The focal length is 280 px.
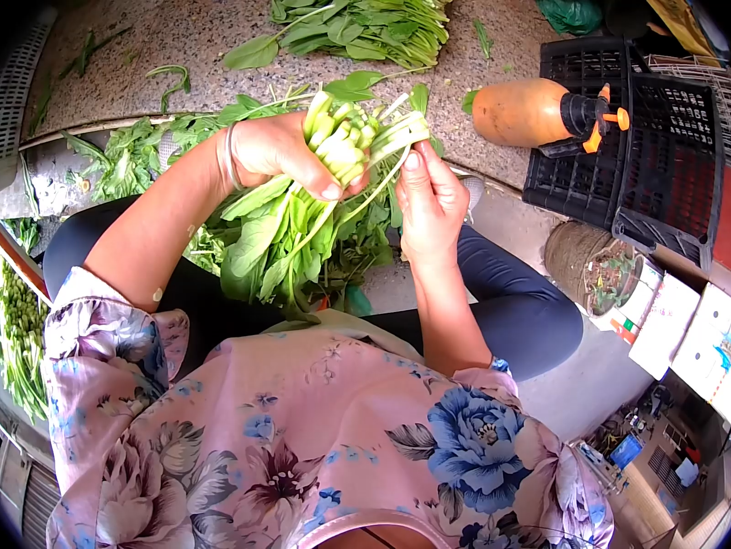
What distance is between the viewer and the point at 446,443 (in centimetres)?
16.1

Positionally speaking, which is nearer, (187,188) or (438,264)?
(187,188)

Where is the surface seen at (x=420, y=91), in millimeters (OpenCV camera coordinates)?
(103, -355, 454)

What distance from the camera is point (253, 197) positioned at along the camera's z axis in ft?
0.673

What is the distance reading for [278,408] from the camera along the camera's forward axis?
0.159m

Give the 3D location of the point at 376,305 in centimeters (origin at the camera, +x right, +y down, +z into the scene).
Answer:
(3.5, 9.7, 86.6)

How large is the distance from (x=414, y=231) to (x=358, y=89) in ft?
1.180

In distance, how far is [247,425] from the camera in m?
0.137

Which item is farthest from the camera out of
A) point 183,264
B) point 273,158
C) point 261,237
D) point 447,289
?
point 183,264

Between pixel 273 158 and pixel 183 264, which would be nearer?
pixel 273 158

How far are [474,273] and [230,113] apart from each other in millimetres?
525

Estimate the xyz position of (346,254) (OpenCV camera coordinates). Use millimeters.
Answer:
(-37, -38, 547)

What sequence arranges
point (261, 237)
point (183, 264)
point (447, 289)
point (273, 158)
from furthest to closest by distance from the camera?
point (183, 264), point (447, 289), point (261, 237), point (273, 158)

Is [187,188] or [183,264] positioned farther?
[183,264]

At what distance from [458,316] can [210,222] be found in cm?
41.4

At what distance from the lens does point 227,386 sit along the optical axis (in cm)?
16.2

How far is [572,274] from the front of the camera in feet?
2.285

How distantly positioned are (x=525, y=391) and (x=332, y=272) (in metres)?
1.569

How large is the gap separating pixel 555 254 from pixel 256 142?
942mm

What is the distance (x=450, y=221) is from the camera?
9.02 inches

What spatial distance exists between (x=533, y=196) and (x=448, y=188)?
498 millimetres

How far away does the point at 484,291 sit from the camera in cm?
47.5

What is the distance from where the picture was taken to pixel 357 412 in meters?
0.174
